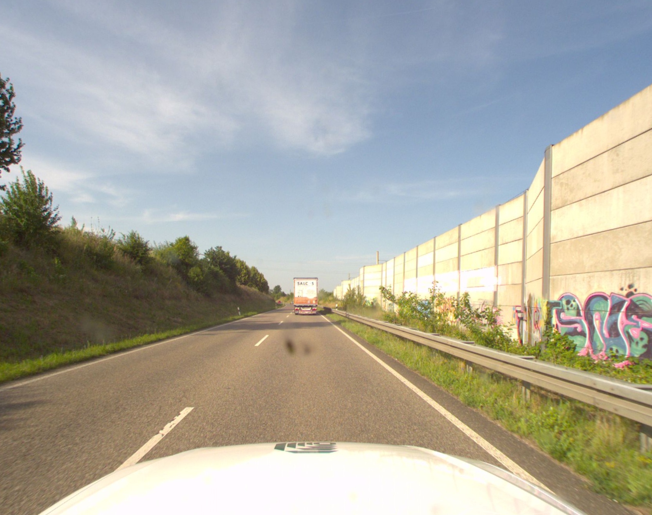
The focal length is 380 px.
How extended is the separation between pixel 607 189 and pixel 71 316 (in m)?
19.1

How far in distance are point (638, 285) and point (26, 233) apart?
80.3 ft

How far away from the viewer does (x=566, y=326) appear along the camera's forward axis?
37.1 feet

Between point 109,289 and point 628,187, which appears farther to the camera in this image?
point 109,289

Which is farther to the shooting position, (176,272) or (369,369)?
(176,272)

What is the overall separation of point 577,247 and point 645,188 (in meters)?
2.34

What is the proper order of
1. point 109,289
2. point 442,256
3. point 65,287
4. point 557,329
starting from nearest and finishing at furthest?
point 557,329 → point 65,287 → point 109,289 → point 442,256

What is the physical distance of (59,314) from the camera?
14.4 meters

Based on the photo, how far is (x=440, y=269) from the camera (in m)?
28.5

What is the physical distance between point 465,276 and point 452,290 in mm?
2305

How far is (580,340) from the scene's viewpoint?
1070 cm

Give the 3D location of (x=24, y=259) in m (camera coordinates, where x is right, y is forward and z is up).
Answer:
(-14.68, 17.36, -0.08)

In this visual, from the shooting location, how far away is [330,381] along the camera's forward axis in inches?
273

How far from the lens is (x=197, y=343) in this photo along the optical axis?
44.2 ft

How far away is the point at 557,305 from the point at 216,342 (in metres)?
11.4

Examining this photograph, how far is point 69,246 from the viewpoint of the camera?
22.9 metres

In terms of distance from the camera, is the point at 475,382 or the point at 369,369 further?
the point at 369,369

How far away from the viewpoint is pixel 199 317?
101ft

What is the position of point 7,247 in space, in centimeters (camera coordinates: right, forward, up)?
(-1384, 1553, 40)

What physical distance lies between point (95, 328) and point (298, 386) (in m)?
13.1

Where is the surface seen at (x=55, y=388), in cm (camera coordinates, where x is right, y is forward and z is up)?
(-479, 612, -227)

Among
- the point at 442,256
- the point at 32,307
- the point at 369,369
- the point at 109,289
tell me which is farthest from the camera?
the point at 442,256

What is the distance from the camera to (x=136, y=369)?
7.91 metres
